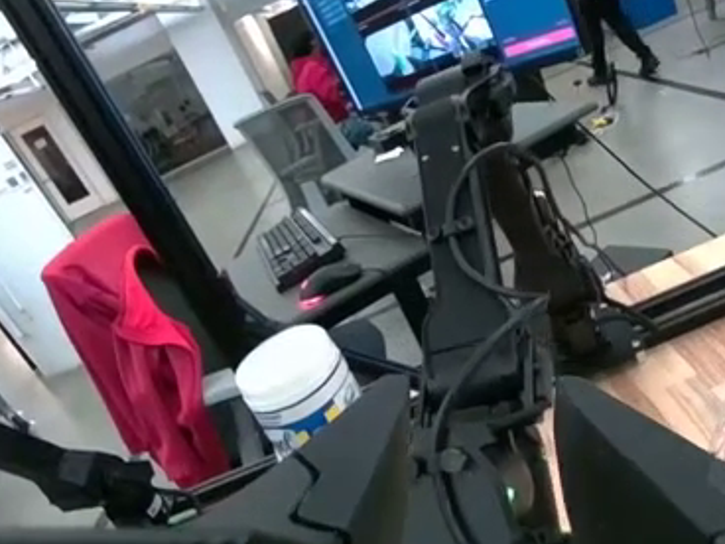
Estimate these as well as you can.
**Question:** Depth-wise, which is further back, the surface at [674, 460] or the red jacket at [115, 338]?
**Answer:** The red jacket at [115, 338]

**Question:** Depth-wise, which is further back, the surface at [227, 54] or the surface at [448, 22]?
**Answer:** The surface at [227, 54]

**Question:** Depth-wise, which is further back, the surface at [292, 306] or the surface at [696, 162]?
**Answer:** The surface at [696, 162]

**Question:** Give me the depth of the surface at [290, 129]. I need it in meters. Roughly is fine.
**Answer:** 2.9 meters

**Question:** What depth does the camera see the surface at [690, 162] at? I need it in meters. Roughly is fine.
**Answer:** 3.1 meters

